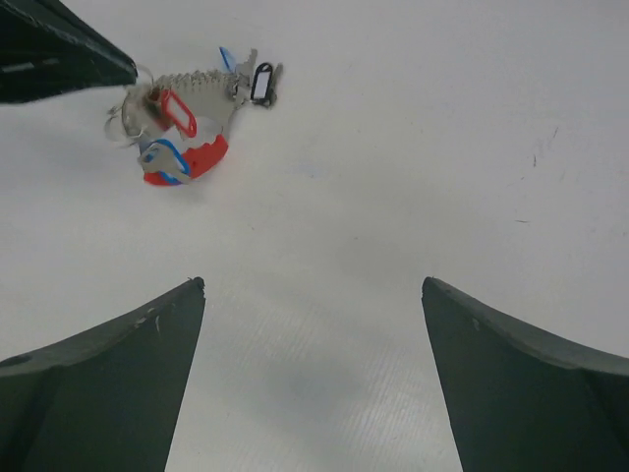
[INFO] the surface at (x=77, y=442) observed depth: 7.2cm
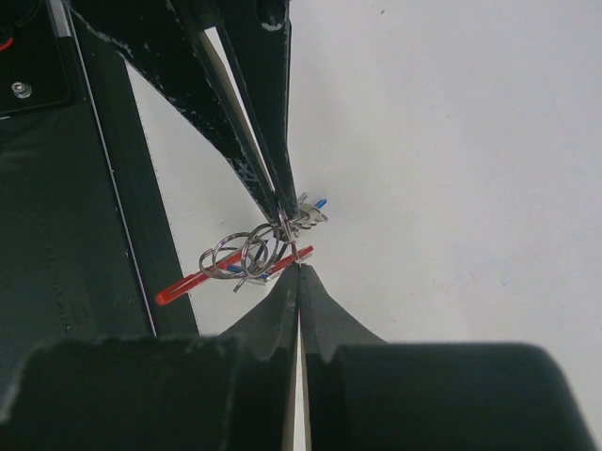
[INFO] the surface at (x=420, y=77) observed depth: 39.0cm
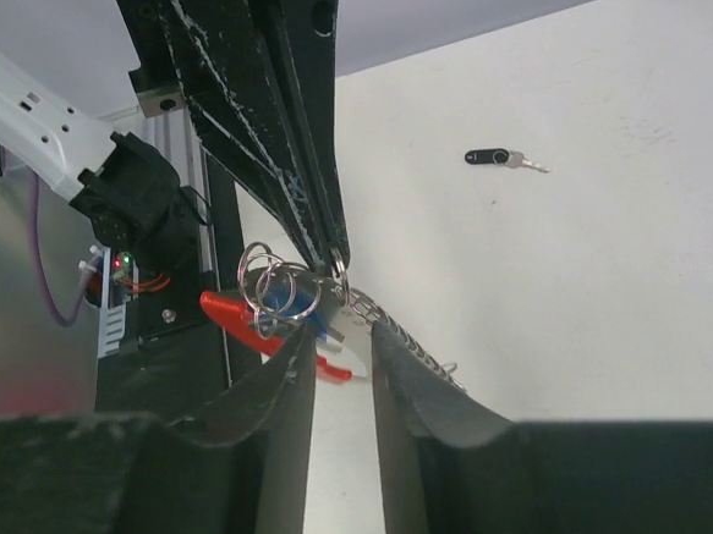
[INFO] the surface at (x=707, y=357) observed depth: 38.7cm
